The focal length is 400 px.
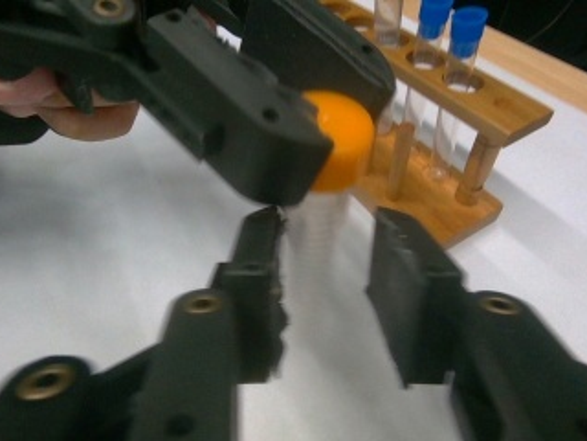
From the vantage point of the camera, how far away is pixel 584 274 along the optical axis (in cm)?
24.0

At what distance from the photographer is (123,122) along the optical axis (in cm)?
16.4

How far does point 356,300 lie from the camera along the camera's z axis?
233 mm

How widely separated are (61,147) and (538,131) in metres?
0.396

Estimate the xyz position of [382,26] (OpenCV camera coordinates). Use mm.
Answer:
(55, -120, 246)

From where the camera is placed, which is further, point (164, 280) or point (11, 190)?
point (11, 190)

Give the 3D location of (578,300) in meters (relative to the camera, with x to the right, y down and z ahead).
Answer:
(0.163, 0.046, 0.229)

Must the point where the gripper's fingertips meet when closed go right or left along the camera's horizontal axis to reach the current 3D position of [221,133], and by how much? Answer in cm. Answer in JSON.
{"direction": "left", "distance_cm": 2.1}

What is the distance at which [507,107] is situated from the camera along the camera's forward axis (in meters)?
0.207

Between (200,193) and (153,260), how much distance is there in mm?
62

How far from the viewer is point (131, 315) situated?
23.0 centimetres

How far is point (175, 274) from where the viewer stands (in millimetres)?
247

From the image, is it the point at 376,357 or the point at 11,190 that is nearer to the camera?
the point at 376,357

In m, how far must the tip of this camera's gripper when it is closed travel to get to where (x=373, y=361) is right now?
0.123

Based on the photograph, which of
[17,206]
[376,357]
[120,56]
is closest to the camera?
[120,56]

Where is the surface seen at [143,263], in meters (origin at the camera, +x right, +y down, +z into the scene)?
(-0.096, 0.028, 0.253)

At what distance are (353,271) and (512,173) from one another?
0.496ft

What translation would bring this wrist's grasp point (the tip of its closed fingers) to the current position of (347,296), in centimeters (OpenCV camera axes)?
(2.5, 3.8, 12.2)

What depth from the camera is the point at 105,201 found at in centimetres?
29.0

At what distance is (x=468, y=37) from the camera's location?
7.80 inches

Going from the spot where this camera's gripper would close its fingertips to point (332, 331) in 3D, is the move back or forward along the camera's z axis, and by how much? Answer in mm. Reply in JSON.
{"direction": "forward", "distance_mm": 109}

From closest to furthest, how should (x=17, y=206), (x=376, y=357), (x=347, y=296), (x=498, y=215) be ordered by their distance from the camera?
(x=376, y=357), (x=347, y=296), (x=498, y=215), (x=17, y=206)

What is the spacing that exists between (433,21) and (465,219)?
0.117 meters

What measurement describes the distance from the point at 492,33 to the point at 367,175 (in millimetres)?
337

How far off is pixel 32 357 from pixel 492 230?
0.286 m

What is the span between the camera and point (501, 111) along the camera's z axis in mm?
205

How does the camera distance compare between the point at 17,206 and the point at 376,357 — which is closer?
the point at 376,357
